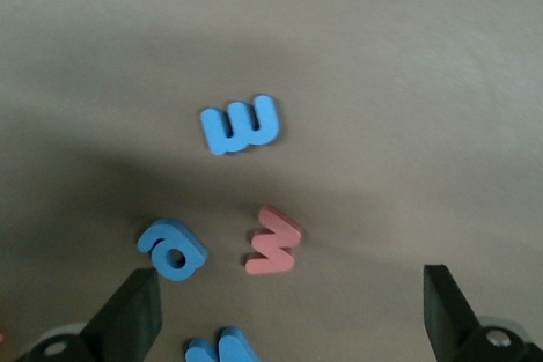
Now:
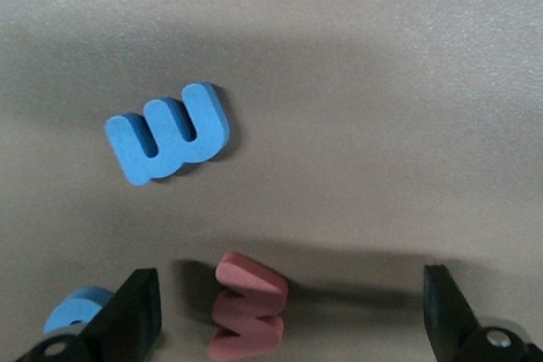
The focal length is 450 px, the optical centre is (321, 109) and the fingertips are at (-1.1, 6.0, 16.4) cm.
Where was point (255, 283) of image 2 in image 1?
[282, 226]
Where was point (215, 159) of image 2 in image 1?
[268, 144]
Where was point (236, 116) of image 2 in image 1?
[284, 118]
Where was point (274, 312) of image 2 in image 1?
[293, 245]
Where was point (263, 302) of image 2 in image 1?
[286, 238]
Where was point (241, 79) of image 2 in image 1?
[290, 95]
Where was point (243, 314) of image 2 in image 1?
[272, 244]
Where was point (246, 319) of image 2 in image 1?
[273, 248]
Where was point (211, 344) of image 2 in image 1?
[247, 261]
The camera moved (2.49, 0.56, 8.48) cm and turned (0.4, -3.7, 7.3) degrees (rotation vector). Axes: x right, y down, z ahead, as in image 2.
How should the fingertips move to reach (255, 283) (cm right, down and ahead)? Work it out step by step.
Match in image 1: (282, 226)
Lens distortion: small
Corrected for the turn = (282, 226) rotated by (-0.4, 3.7, -7.3) degrees = (326, 231)
Shift in x = 326 − 255 = 71 px
Pixels from centre = 326 − 321 = 5 px
Depth = (focal length × move right − pixels from centre × move ahead) / shift = (450 × 2.49 − 5 × 8.48) / 71 = (1120.5 − 42.4) / 71 = 1078.1 / 71 = 15.2 cm
Right of the camera = (x − centre x) × depth / focal length = (255 − 321) × 15.2 / 450 = -2.2 cm
Down from the camera = (y − centre y) × depth / focal length = (283 − 109) × 15.2 / 450 = 5.9 cm
Offset = (right, down, depth) − fingertips = (-2.2, 5.9, 15.2) − (-1.1, 6.0, 16.4) = (-1.1, -0.1, -1.2) cm
Is that point where the fingertips would close? yes
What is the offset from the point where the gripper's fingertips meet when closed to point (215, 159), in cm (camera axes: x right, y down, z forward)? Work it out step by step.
Match in image 1: (268, 144)
Lens distortion: small
Corrected for the turn = (268, 144) rotated by (-0.4, 3.7, -7.3) degrees = (302, 152)
Shift in x = 302 − 215 = 87 px
Pixels from centre = 302 − 321 = -19 px
Depth = (focal length × move right − pixels from centre × move ahead) / shift = (450 × 2.49 − (-19) × 8.48) / 87 = (1120.5 − (-161.12)) / 87 = 1281.62 / 87 = 14.7 cm
Right of the camera = (x − centre x) × depth / focal length = (215 − 321) × 14.7 / 450 = -3.5 cm
Down from the camera = (y − centre y) × depth / focal length = (159 − 109) × 14.7 / 450 = 1.6 cm
Offset = (right, down, depth) − fingertips = (-3.5, 1.6, 14.7) − (-1.1, 6.0, 16.4) = (-2.4, -4.4, -1.7) cm
Is that point where the fingertips would close? no
